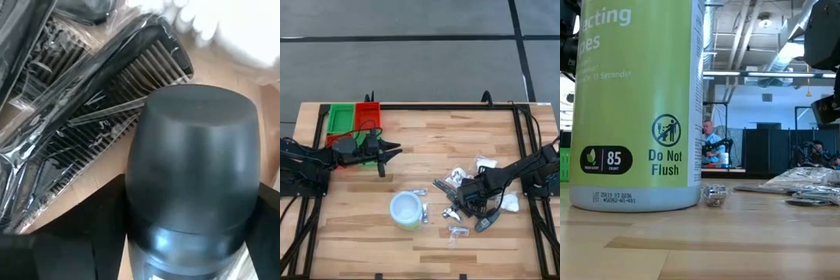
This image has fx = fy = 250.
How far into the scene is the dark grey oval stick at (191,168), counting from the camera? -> 0.066 m
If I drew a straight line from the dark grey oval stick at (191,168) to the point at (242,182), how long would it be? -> 0.016 m
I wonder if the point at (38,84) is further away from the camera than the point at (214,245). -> Yes
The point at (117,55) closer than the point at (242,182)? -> No
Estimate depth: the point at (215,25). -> 0.078 m
